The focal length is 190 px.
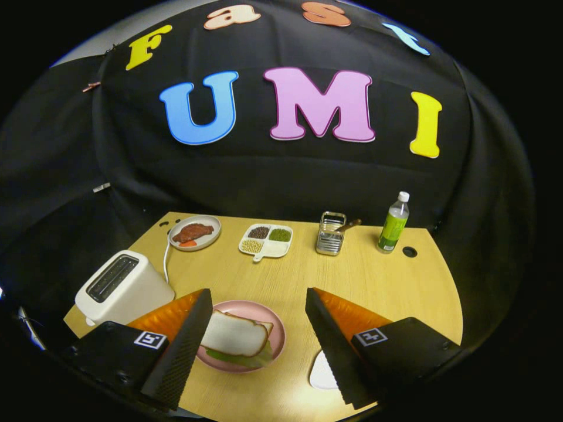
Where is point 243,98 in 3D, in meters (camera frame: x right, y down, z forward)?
(-0.113, -0.425, 0.517)

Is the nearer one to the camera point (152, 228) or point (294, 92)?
point (294, 92)

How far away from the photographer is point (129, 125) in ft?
1.914

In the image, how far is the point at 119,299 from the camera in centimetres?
21.7

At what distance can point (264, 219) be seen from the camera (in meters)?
0.761

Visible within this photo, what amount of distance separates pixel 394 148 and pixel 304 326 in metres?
0.663

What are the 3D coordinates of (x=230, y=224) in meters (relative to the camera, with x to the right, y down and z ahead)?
(-0.196, 0.061, 0.727)

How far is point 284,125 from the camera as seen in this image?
1.848 ft

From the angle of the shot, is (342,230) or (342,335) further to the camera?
(342,230)

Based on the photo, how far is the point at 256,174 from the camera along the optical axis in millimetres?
683

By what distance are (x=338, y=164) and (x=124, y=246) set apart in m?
1.175

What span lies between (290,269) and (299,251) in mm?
88

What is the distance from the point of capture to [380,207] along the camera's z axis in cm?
68.3

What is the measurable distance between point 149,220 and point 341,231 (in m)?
0.991

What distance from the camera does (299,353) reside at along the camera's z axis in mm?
280

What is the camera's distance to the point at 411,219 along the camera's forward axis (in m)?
0.690

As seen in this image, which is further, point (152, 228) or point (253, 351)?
point (152, 228)
